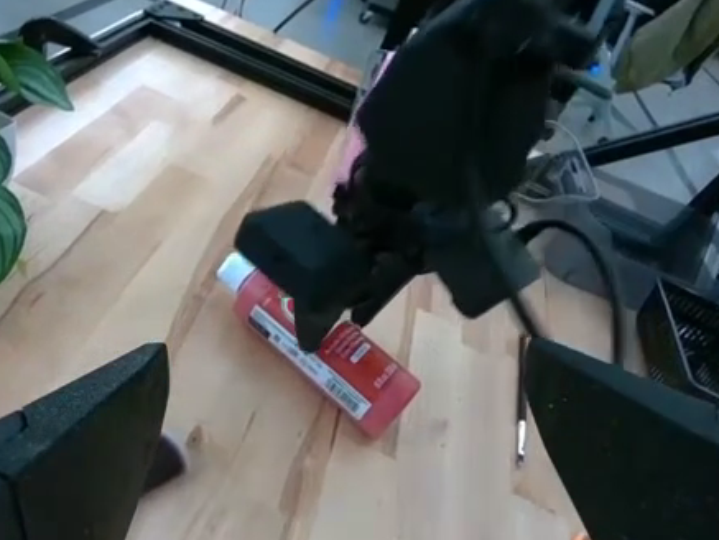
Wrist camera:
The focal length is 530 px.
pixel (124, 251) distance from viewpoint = 39.2 centimeters
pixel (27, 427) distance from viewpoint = 6.6 centimeters
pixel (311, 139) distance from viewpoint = 61.9 centimeters
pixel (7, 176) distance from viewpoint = 31.5 centimeters
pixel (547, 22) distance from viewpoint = 18.0 centimeters
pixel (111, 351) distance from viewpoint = 32.9 centimeters
